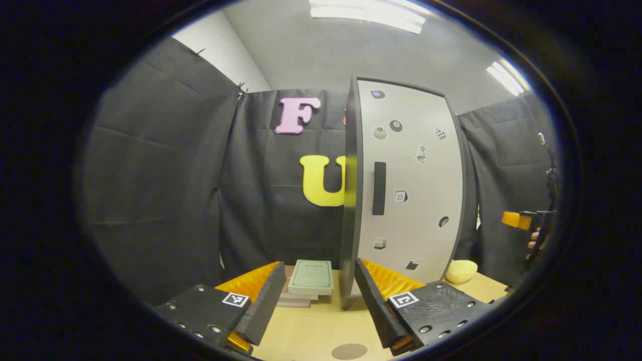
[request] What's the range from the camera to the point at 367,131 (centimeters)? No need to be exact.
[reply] 43 cm
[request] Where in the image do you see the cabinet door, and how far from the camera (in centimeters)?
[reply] 411,185, 40 cm
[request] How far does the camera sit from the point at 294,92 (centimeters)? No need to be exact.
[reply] 116 cm
